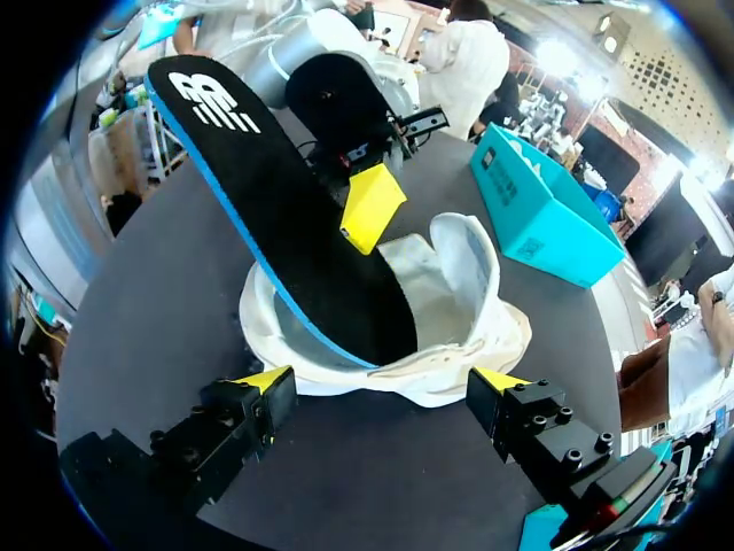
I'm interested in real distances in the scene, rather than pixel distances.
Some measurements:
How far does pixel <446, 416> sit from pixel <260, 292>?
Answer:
Approximately 20.8 cm
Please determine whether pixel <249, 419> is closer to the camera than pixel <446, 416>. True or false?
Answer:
True
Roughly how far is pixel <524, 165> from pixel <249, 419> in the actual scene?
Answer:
Approximately 48.1 cm
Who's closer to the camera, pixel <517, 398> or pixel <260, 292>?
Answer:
Pixel <517, 398>
